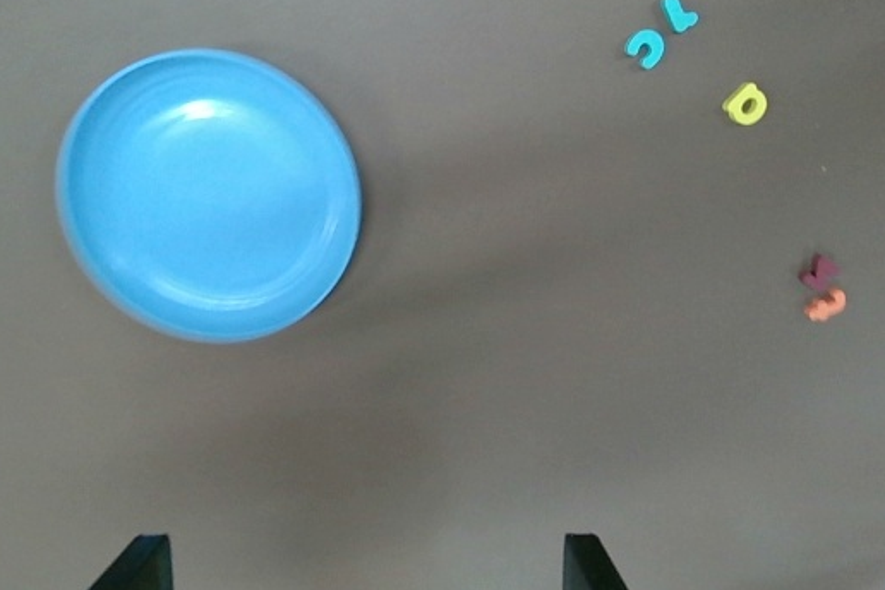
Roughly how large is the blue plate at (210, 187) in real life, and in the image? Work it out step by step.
Actual size ≈ 19.8 cm
Edges: (57, 195), (359, 195)
Apparent size = 359 − 57 = 302 px
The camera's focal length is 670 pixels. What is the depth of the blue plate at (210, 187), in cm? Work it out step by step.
Distance from the camera = focal length × actual size / apparent size = 670 × 19.8 / 302 = 43.9 cm
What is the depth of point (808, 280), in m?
0.522
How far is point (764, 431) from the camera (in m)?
0.572
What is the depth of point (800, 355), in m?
0.549
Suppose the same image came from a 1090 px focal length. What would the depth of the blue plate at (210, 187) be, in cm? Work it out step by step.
Distance from the camera = focal length × actual size / apparent size = 1090 × 19.8 / 302 = 71.5 cm
